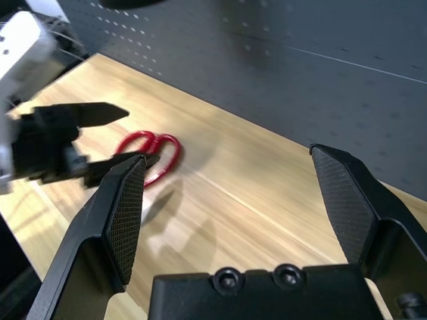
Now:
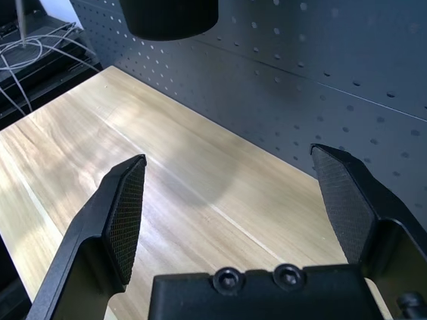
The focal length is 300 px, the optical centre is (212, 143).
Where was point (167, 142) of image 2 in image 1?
[154, 119]
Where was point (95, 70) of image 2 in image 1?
[83, 60]
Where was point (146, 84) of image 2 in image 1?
[132, 68]
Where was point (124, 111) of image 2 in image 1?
[111, 94]
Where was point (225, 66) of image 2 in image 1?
[201, 40]
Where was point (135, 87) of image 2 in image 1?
[122, 71]
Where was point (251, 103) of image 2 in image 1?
[229, 74]
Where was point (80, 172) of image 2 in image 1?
hidden
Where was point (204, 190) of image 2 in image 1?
[190, 159]
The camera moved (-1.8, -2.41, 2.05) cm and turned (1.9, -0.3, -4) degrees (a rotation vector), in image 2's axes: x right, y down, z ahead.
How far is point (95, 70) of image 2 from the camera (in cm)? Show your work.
Same point in image 1: (83, 60)
Lens distortion: small
Corrected for the turn = (83, 60) rotated by (-1.9, 0.3, 4) degrees = (92, 62)
Disparity in y = 62 - 70 = -8 px, too small to triangulate
Estimated depth ≈ 76.6 cm
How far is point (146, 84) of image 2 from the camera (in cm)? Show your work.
Same point in image 1: (132, 68)
Lens distortion: small
Corrected for the turn = (132, 68) rotated by (-1.9, 0.3, 4) degrees = (139, 73)
Disparity in y = 73 - 84 = -11 px
Pixels from centre = 73 - 143 = -70 px
Depth = (focal length · move down - pixels from centre · move ahead) / disparity = (300 · (-2.41) - (-70) · 2.05) / (-11) = (-723 - (-143.5)) / (-11) = -579.5 / (-11) = 52.7 cm
